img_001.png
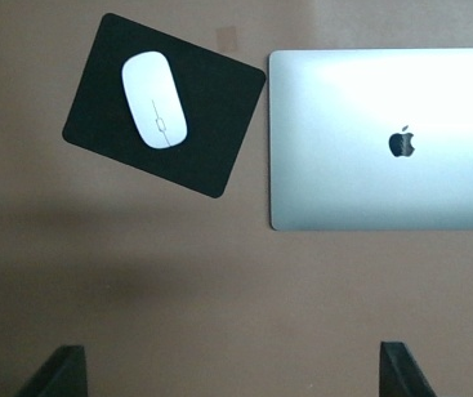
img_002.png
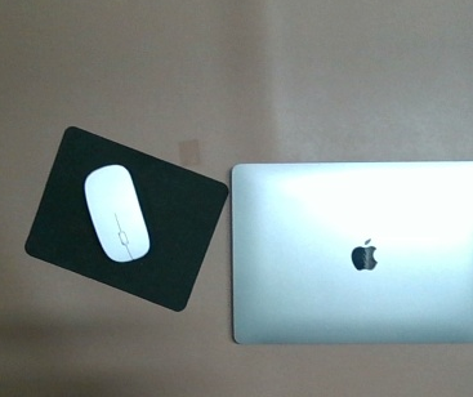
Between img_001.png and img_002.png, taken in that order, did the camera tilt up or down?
up
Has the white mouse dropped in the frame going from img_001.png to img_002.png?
yes
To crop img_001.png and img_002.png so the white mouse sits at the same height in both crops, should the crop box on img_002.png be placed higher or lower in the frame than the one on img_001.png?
lower
